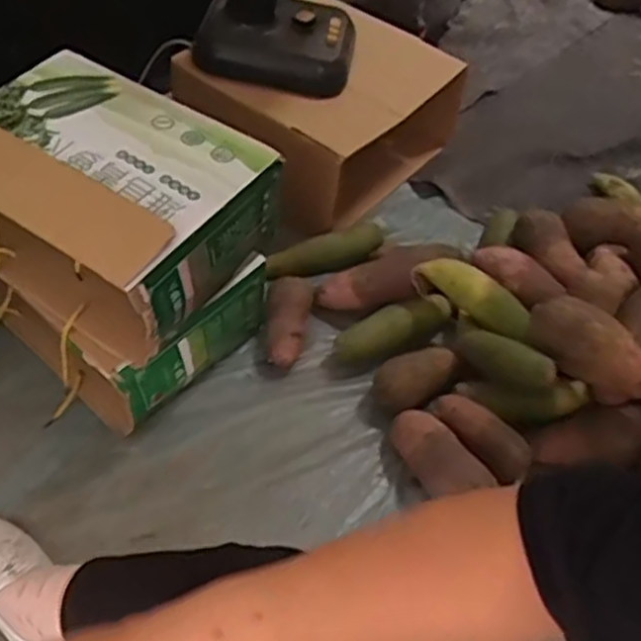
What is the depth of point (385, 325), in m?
0.99
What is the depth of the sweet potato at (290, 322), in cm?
102.9
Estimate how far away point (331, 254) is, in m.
1.07
